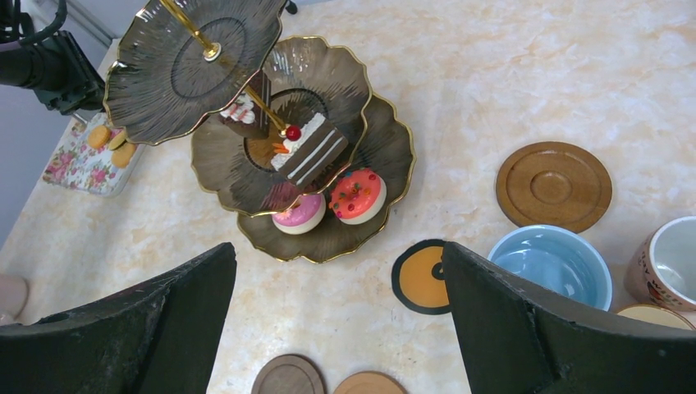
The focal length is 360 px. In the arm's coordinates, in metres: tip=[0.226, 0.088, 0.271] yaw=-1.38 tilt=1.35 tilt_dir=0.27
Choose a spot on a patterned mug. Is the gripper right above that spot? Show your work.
Patterned mug: at (669, 258)
Going straight down, the gripper lands at: (421, 327)
Offset right in the picture: about 0.221 m
Offset up in the picture: about 0.044 m
Picture right, in the arm's axes = (cos(yaw), sin(yaw)) = (cos(-1.38), sin(-1.38)) = (0.190, -0.982)
Picture up, in the arm's axes = (-sin(yaw), cos(yaw)) = (0.982, 0.190)
Move = offset right * picture right + offset up * picture up = 0.221 * (0.190, -0.982) + 0.044 * (0.982, 0.190) = (0.085, -0.209) m
Goal = tip + move = (0.226, 0.088) + (0.085, -0.209) = (0.311, -0.121) m
Length of the move = sqrt(0.085^2 + (-0.209)^2) = 0.226 m
Lined up (within 0.02 m)? 0.226 >= 0.02, so no
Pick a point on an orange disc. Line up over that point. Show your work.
Orange disc: at (420, 277)
Going straight down, the gripper lands at: (421, 327)
Offset right in the picture: about 0.004 m
Offset up in the picture: about 0.052 m
Picture right, in the arm's axes = (cos(yaw), sin(yaw)) = (cos(-1.38), sin(-1.38)) = (0.190, -0.982)
Picture up, in the arm's axes = (-sin(yaw), cos(yaw)) = (0.982, 0.190)
Move = offset right * picture right + offset up * picture up = 0.004 * (0.190, -0.982) + 0.052 * (0.982, 0.190) = (0.052, 0.006) m
Goal = tip + move = (0.226, 0.088) + (0.052, 0.006) = (0.278, 0.094) m
Length of the move = sqrt(0.052^2 + 0.006^2) = 0.052 m
Lined up before the move (within 0.02 m)? 0.052 >= 0.02, so no
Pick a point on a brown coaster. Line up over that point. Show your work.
Brown coaster: at (554, 187)
Going straight down, the gripper lands at: (421, 327)
Offset right in the picture: about 0.155 m
Offset up in the picture: about 0.135 m
Picture right, in the arm's axes = (cos(yaw), sin(yaw)) = (cos(-1.38), sin(-1.38)) = (0.190, -0.982)
Picture up, in the arm's axes = (-sin(yaw), cos(yaw)) = (0.982, 0.190)
Move = offset right * picture right + offset up * picture up = 0.155 * (0.190, -0.982) + 0.135 * (0.982, 0.190) = (0.162, -0.127) m
Goal = tip + move = (0.226, 0.088) + (0.162, -0.127) = (0.388, -0.039) m
Length of the move = sqrt(0.162^2 + (-0.127)^2) = 0.206 m
Lined up before the move (within 0.02 m)? 0.206 >= 0.02, so no
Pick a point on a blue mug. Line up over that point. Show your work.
Blue mug: at (549, 262)
Going straight down, the gripper lands at: (421, 327)
Offset right in the picture: about 0.130 m
Offset up in the picture: about 0.053 m
Picture right, in the arm's axes = (cos(yaw), sin(yaw)) = (cos(-1.38), sin(-1.38)) = (0.190, -0.982)
Picture up, in the arm's axes = (-sin(yaw), cos(yaw)) = (0.982, 0.190)
Move = offset right * picture right + offset up * picture up = 0.130 * (0.190, -0.982) + 0.053 * (0.982, 0.190) = (0.077, -0.118) m
Goal = tip + move = (0.226, 0.088) + (0.077, -0.118) = (0.303, -0.030) m
Length of the move = sqrt(0.077^2 + (-0.118)^2) = 0.141 m
Lined up before the move (within 0.02 m)? 0.141 >= 0.02, so no
